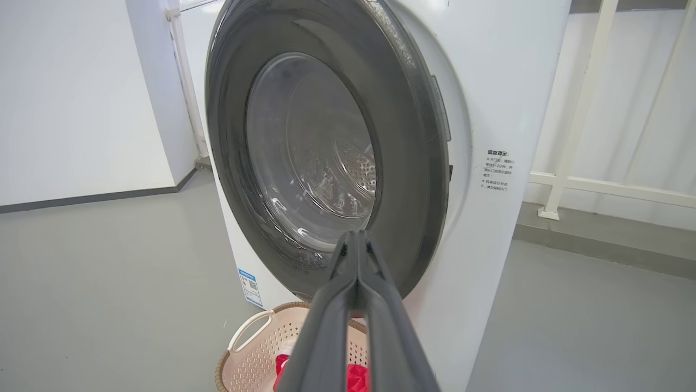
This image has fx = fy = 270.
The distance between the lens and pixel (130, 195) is 1.710 metres.
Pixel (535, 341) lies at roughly 0.664 metres from the camera.
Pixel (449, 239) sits 0.377 metres from the camera.
